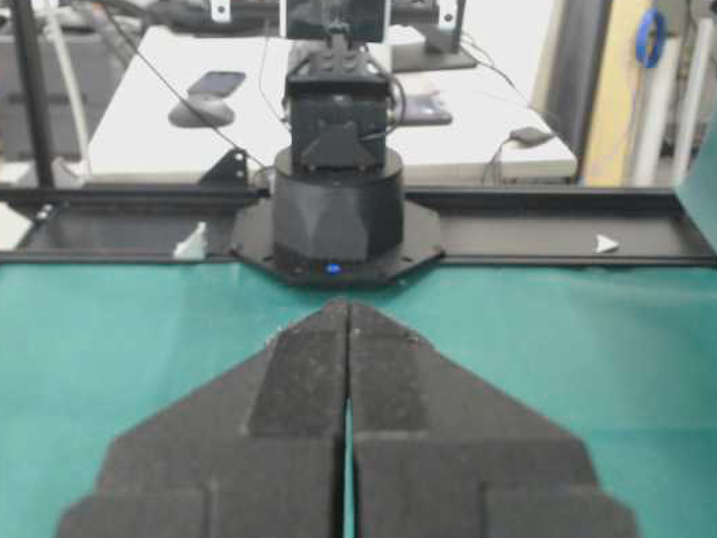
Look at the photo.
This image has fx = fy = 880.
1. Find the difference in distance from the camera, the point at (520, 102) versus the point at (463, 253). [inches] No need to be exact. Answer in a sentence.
My estimate is 19 inches.
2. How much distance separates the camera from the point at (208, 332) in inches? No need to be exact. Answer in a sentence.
It's about 28 inches away.
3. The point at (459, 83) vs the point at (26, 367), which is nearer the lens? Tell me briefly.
the point at (26, 367)
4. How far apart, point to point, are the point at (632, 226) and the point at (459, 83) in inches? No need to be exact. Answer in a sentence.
They're about 22 inches apart.
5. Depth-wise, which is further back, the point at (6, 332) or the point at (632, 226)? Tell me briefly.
Looks like the point at (632, 226).
